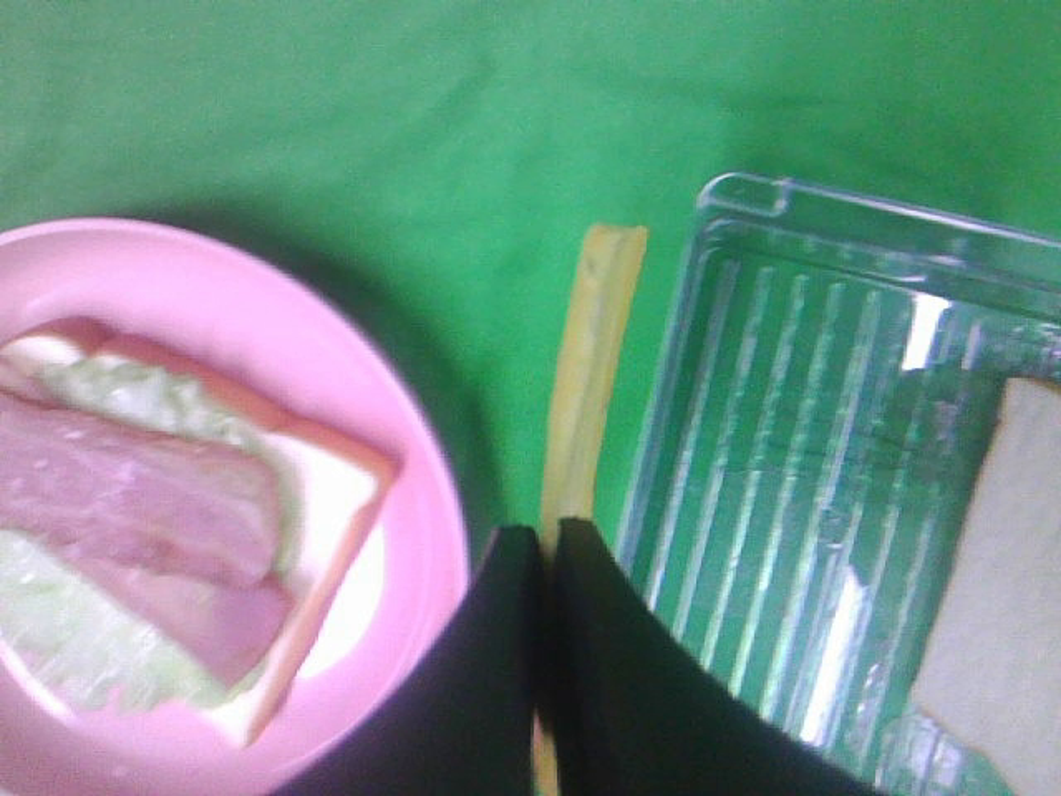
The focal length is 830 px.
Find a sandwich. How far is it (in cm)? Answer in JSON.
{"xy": [186, 521], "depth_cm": 25.5}
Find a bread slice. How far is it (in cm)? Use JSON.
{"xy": [340, 480], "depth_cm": 25.8}
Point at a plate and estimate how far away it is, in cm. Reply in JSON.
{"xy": [183, 289], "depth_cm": 27.0}
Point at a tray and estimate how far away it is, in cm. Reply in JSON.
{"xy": [846, 340], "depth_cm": 26.0}
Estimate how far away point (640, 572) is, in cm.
27.5
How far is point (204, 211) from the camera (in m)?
0.28
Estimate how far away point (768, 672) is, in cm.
27.4
